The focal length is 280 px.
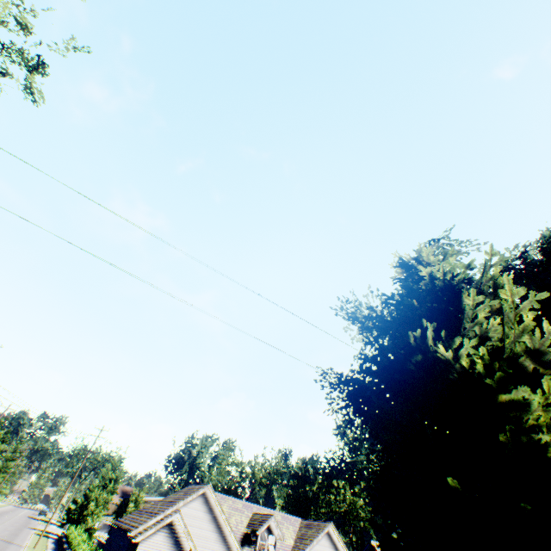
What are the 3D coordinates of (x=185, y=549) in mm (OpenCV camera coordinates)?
(-7327, 22332, 22438)

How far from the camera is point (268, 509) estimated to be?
32625 millimetres

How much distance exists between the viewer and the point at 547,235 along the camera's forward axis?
27.3ft

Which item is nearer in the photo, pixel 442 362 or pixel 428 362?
pixel 442 362

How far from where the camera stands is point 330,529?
30375mm

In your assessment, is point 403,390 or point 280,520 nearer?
point 403,390

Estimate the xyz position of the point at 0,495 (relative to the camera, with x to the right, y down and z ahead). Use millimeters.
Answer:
(-73011, 58386, 73125)

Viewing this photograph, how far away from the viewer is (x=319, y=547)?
2886 centimetres

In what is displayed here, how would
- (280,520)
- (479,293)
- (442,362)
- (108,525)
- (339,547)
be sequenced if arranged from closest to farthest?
(442,362), (479,293), (339,547), (280,520), (108,525)

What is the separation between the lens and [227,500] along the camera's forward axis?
30.5 m

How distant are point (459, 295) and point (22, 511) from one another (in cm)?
11113

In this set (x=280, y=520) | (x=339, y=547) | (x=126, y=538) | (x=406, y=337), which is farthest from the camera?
(x=280, y=520)

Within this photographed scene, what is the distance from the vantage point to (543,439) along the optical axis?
3.80m

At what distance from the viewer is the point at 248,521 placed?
96.0 feet

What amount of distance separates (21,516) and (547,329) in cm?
9436

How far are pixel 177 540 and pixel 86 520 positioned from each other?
3054 centimetres

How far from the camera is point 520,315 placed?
312 inches

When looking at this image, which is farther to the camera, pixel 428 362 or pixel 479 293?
pixel 479 293

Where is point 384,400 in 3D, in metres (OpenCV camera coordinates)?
(3.46, 3.97, 8.74)

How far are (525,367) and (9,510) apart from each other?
4051 inches

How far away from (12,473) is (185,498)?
89537 mm

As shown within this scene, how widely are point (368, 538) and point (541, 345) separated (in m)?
6.44

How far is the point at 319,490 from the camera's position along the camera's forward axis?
2616 inches
